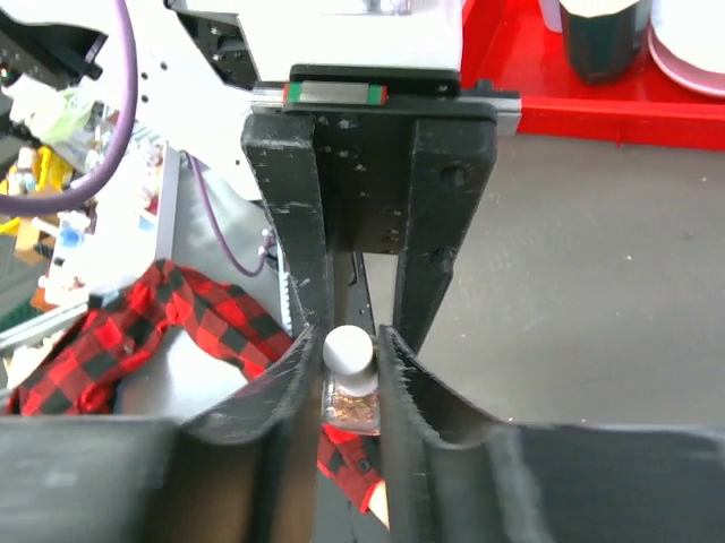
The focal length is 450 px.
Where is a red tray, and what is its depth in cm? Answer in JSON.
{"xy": [510, 48], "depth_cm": 59.8}
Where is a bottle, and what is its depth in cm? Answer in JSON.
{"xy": [351, 402], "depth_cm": 15.4}
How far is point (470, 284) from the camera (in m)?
0.51
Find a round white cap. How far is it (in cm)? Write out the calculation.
Location: (348, 351)
Edges: (348, 325), (348, 376)
Span in the image = 376 - 325 = 51 px
Real span ≈ 1.6 cm
Distance from the camera = focal length × real span / span in the image = 450 × 1.6 / 51 = 14.1 cm
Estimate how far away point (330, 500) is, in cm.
48.5
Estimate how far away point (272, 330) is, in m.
0.57
